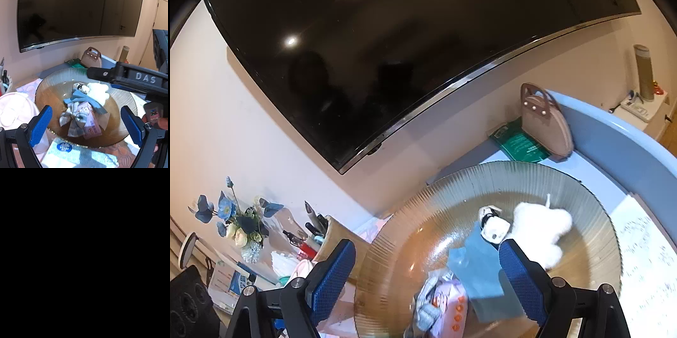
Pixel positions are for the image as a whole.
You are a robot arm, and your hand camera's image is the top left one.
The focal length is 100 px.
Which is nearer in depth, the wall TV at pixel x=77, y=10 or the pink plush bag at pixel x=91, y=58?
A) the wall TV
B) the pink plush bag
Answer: A) the wall TV
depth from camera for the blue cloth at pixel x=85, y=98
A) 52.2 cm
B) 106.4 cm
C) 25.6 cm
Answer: C) 25.6 cm
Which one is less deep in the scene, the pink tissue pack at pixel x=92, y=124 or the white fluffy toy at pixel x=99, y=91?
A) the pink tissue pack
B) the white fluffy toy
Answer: A) the pink tissue pack
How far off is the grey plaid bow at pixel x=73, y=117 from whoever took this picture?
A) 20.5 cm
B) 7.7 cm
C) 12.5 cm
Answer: A) 20.5 cm
